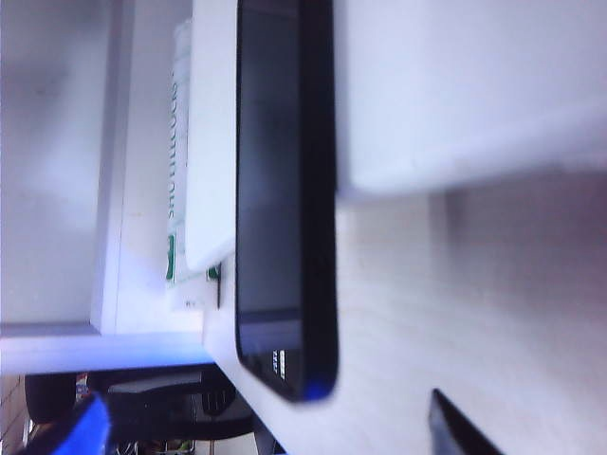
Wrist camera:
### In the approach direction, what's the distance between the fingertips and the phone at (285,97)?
Close to 0.065 metres.

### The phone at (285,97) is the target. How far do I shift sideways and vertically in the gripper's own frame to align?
Move 0.001 metres right and 0.048 metres up.

